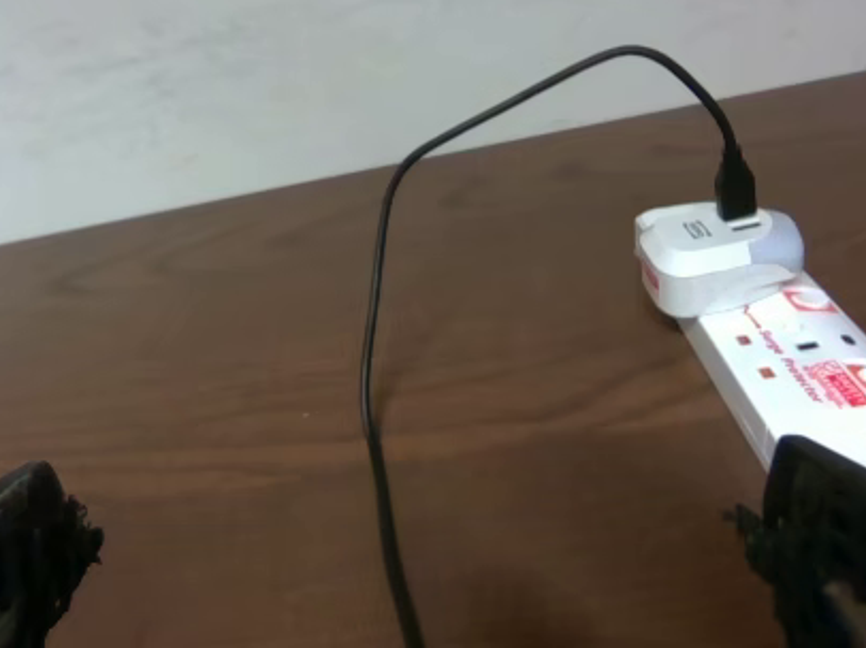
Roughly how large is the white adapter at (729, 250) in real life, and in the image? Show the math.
True span ~ 7.1 cm
Endpoints: (643, 269), (799, 236)
Span in the image = sqrt((799 - 643)**2 + (269 - 236)**2) = 159 px
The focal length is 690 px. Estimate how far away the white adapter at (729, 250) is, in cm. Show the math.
Depth = focal length * true span / span in the image = 690 * 7.1 / 159 = 30.8 cm
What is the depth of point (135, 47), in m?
0.567
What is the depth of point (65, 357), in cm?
47.2
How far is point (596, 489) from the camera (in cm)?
28.6
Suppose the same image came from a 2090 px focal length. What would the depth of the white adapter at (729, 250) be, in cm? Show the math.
Depth = focal length * true span / span in the image = 2090 * 7.1 / 159 = 93.3 cm
